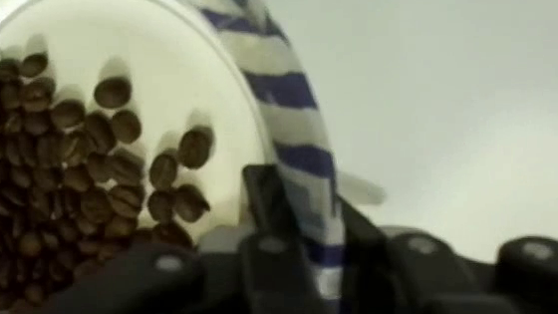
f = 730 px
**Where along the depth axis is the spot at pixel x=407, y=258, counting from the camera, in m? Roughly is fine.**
Approx. 0.13 m

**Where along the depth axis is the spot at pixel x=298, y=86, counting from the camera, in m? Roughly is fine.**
Approx. 0.13 m

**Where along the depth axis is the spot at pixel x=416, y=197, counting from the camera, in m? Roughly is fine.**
Approx. 0.26 m

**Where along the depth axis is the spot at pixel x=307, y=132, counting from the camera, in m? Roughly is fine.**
Approx. 0.14 m

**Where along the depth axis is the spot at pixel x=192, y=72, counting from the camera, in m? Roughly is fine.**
Approx. 0.19 m

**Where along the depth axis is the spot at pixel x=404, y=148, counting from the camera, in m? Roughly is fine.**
Approx. 0.25 m

